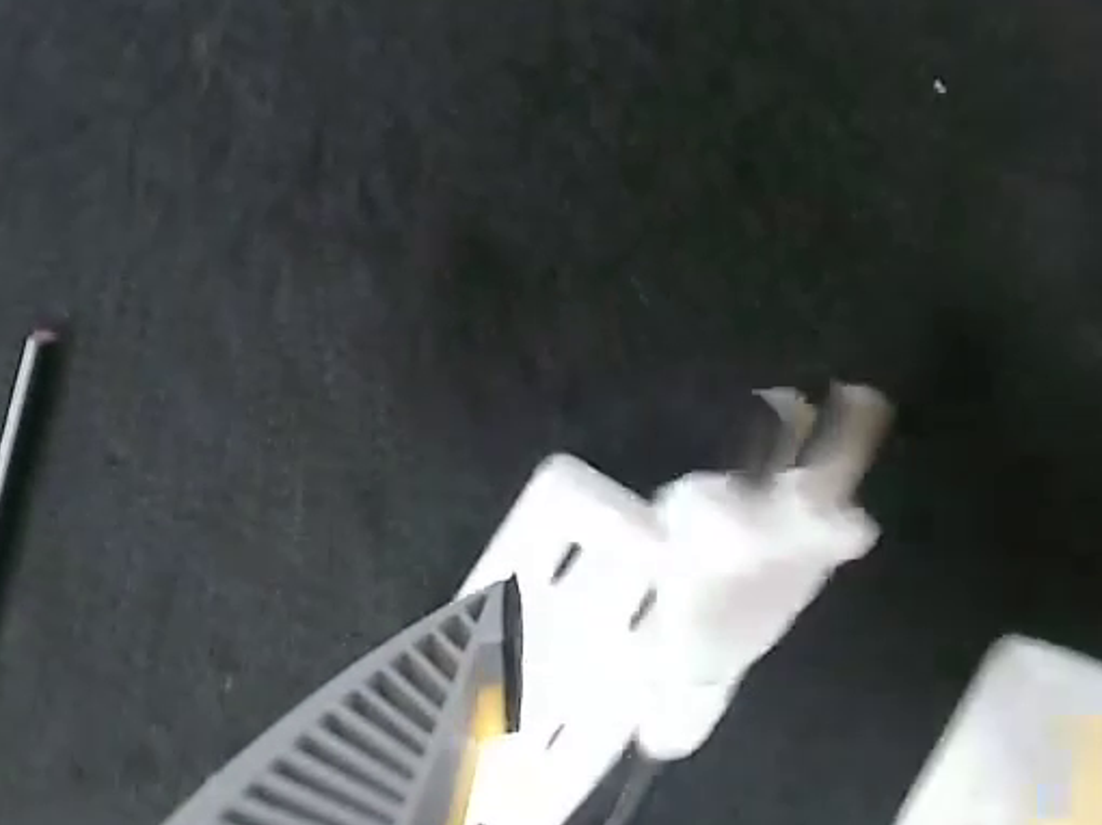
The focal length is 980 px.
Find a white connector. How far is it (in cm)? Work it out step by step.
Position in the image: (653, 601)
Endpoints: (526, 486), (745, 672)
Size in pixels = sqrt((745 - 526)^2 + (672 - 486)^2) = 287 px
Physical size ≈ 4.2 cm
Distance from the camera = focal length * physical size / size in pixels = 980 * 4.2 / 287 = 14.3 cm
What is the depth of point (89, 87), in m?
0.151
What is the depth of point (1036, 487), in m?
0.138
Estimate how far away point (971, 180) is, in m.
0.133
